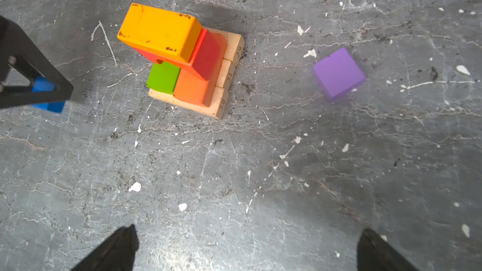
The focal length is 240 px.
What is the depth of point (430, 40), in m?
0.190
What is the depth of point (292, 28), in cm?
22.3
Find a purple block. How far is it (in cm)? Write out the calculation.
Location: (338, 73)
Edge pixels: (320, 84), (356, 63)
Size in pixels = sqrt((356 - 320)^2 + (84 - 63)^2) = 42 px
Physical size: about 3.1 cm
Depth = focal length * physical size / size in pixels = 240 * 3.1 / 42 = 17.7 cm
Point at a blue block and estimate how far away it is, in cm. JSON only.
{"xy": [53, 107], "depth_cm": 24.1}
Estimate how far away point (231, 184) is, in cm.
20.1
